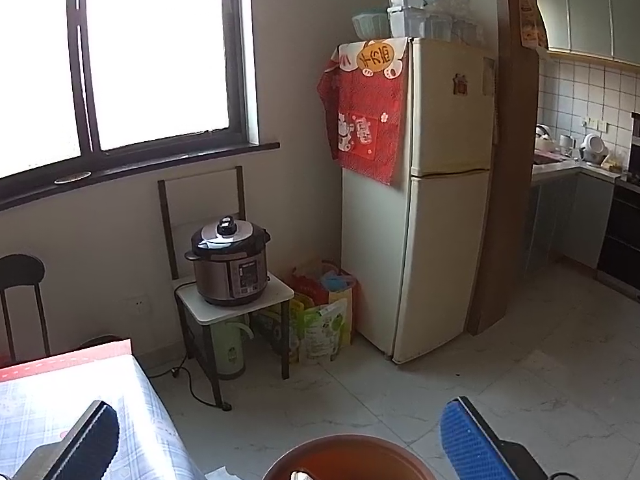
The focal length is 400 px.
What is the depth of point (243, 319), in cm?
173.2
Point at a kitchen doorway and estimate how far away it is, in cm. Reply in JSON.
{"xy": [507, 104], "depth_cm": 137.2}
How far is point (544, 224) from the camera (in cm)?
225.5
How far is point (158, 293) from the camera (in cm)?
171.1
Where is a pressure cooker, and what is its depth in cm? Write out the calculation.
Position in the image: (229, 261)
Edges: (225, 305), (228, 215)
Apparent span = √((228 − 225)² + (305 − 215)²) = 90 px
True span ≈ 32.4 cm
Depth = focal length × true span / apparent span = 400 × 32.4 / 90 = 144.0 cm
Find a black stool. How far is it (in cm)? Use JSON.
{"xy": [16, 272], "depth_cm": 117.8}
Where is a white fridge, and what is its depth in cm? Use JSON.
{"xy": [421, 192], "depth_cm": 135.7}
